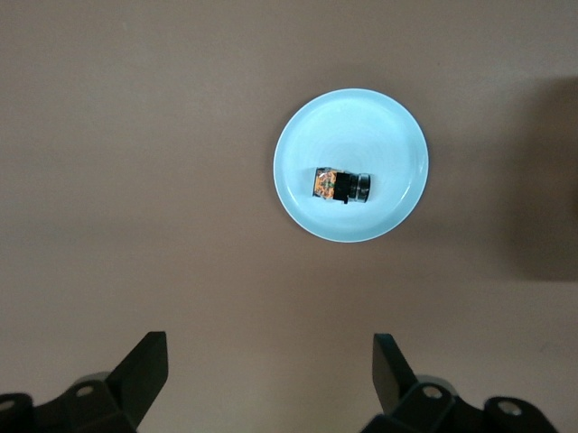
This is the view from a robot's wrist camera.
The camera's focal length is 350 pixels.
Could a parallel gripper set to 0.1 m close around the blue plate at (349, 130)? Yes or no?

no

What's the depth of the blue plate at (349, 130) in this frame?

Depth: 0.422 m.

